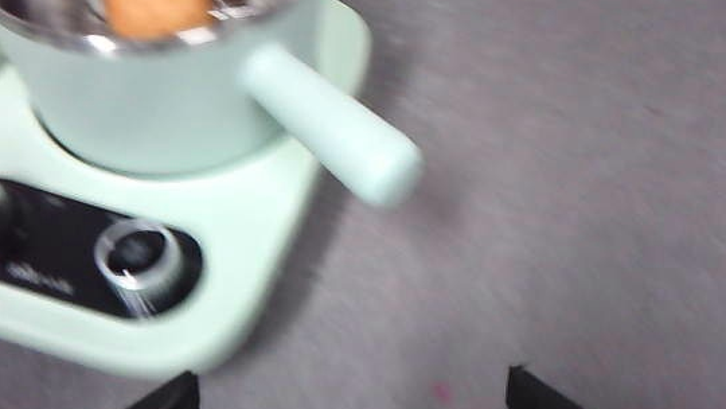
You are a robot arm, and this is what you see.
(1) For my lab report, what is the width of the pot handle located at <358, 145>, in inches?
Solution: 1.1 inches
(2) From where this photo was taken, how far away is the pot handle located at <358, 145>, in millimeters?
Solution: 241 millimeters
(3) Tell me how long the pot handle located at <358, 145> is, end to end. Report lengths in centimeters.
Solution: 8.9 centimeters
